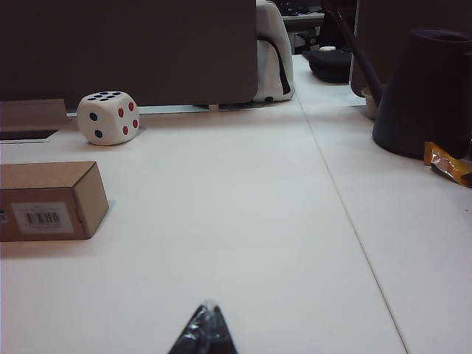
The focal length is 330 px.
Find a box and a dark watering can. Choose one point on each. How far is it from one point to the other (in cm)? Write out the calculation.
Box: pixel (53, 200), depth ≈ 35.5 cm
Dark watering can: pixel (423, 103), depth ≈ 49.0 cm
Gap across the image ≈ 48.1 cm
Depth gap = 49.0 - 35.5 = 13.5 cm
Total distance = √(gap across the image² + depth gap²) = √(48.1² + 13.5²) = 50.0 cm
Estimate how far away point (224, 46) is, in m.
0.69
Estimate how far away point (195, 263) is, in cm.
33.5
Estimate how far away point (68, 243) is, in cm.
37.3
